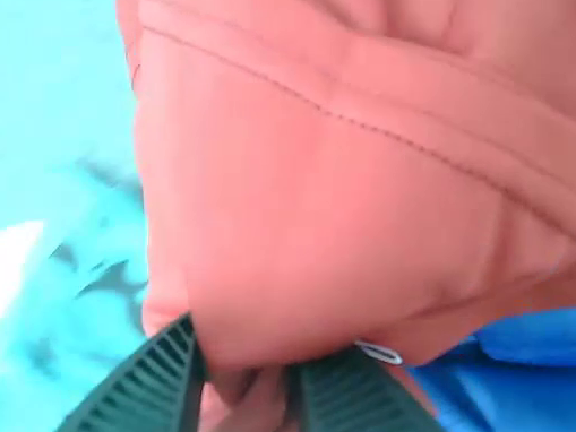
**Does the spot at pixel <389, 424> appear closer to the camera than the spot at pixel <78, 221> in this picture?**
yes

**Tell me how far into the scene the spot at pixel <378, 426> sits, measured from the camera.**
approx. 8.6cm

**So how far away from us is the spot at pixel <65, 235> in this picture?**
approx. 32.5cm

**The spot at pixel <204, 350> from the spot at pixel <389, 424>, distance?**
approx. 4.5cm

